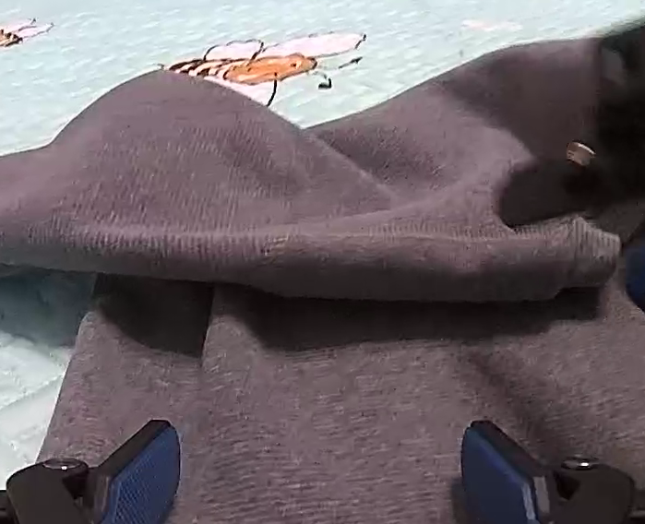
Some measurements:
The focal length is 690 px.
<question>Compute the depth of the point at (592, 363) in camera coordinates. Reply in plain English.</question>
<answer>Looks like 18.1 cm.</answer>
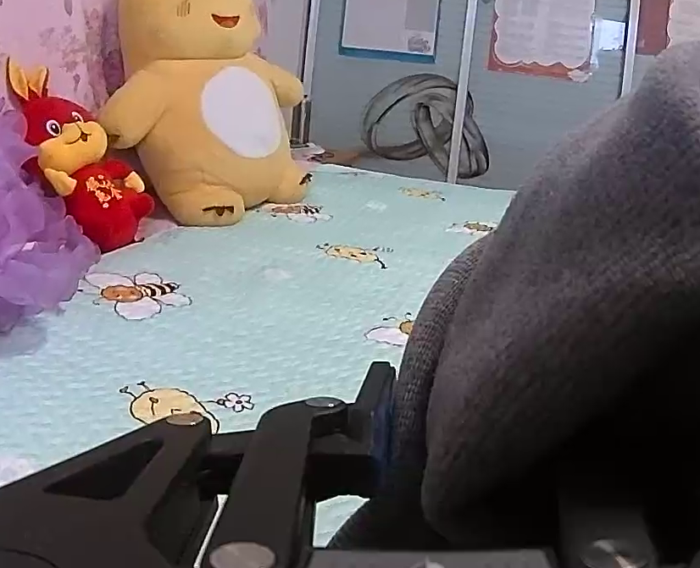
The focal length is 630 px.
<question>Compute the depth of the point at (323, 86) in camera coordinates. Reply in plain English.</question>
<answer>Looks like 257.3 cm.</answer>
